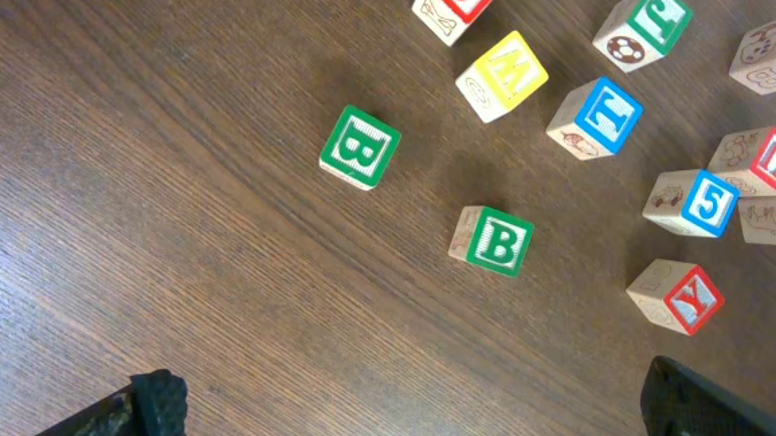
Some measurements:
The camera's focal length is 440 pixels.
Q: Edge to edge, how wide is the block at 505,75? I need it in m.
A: around 0.039 meters
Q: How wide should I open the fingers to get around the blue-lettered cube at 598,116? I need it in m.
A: around 0.039 meters
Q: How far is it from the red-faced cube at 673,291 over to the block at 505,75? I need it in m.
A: around 0.151 meters
